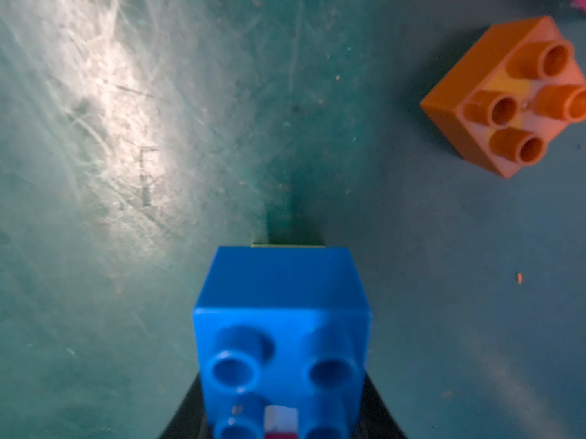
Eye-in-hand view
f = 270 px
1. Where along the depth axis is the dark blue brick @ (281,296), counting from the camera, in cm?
approximately 6.7 centimetres
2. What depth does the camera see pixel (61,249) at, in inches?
approximately 3.9 inches
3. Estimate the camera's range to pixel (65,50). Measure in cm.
approximately 7.5 centimetres
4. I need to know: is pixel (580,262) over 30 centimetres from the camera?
no
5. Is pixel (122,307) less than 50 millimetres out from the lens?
no
